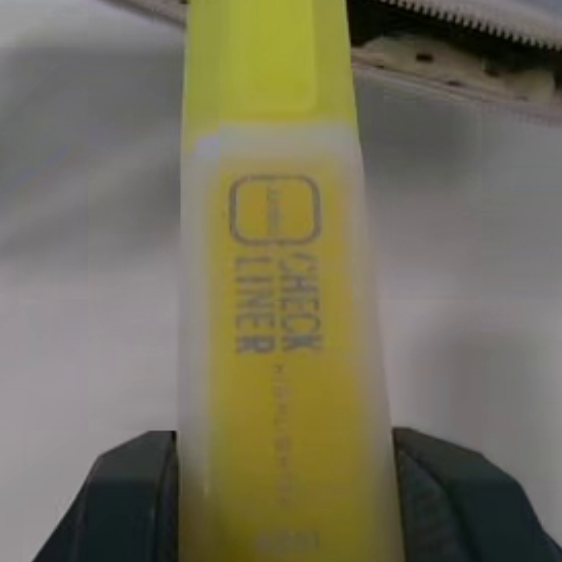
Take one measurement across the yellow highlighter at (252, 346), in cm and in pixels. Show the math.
Real span ≈ 2.2 cm
Endpoints: (183, 346), (378, 346)
Span in the image = 378 − 183 = 195 px
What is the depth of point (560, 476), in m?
0.153
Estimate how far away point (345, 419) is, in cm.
8.6
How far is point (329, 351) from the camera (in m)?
0.088
